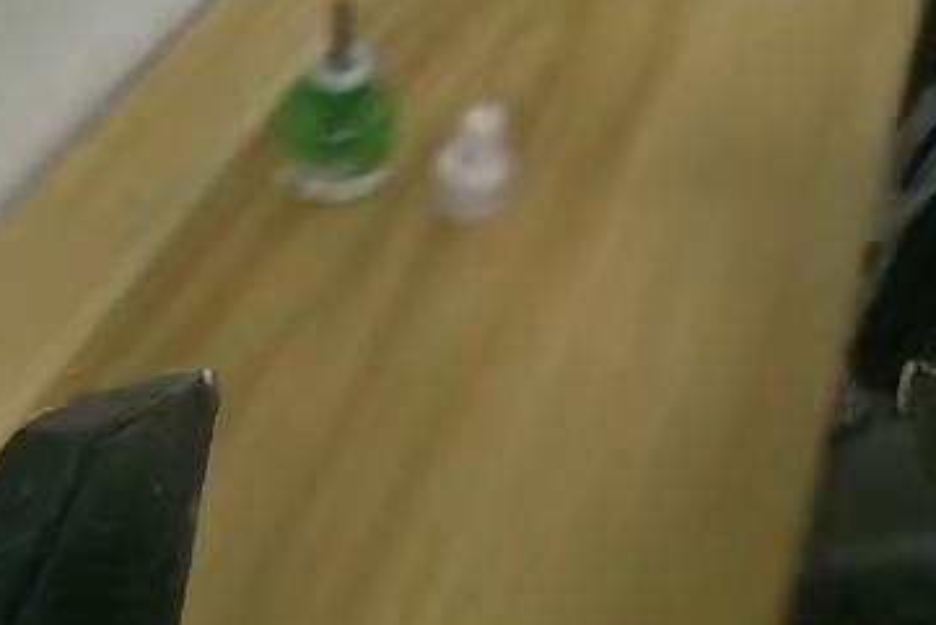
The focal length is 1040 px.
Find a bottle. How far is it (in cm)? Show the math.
Location: (335, 123)
Edges: (286, 99), (392, 99)
Size in pixels = 392 - 286 = 106 px
Real size: about 3.9 cm
Depth = focal length * real size / size in pixels = 1040 * 3.9 / 106 = 38.3 cm
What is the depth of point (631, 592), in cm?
31.0
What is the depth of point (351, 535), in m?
0.308
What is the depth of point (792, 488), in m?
0.340
